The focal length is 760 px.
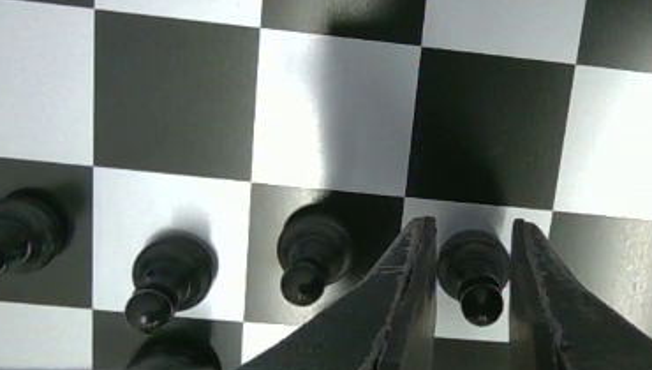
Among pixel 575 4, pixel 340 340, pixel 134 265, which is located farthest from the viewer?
pixel 134 265

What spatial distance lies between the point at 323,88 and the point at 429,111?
2.2cm

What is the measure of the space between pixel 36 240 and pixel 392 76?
0.254 ft

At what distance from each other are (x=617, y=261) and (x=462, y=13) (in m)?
0.064

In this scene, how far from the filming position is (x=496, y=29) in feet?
0.486

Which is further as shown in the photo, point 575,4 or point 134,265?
point 134,265

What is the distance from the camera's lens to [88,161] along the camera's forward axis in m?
0.165

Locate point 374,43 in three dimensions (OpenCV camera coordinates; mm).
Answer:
(10, -28, 152)

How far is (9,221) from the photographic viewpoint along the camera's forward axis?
0.538 ft

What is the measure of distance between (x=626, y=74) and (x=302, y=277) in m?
0.077

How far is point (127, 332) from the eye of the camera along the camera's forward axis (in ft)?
0.577

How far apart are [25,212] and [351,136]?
66mm

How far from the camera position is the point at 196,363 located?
0.171 meters

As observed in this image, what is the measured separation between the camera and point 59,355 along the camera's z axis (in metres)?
0.179

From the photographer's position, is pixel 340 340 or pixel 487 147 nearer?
pixel 340 340

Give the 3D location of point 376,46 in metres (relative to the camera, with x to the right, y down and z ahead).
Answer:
(0.010, -0.028, 0.152)

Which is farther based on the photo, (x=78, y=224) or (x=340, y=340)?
(x=78, y=224)

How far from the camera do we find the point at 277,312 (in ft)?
0.561

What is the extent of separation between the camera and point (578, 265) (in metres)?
0.161

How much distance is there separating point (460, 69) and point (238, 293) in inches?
2.64

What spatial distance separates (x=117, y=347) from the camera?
0.177 metres

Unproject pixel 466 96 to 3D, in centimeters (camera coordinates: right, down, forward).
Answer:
(2.9, -1.8, 15.2)

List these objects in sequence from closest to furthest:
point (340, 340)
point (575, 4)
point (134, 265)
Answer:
point (340, 340)
point (575, 4)
point (134, 265)
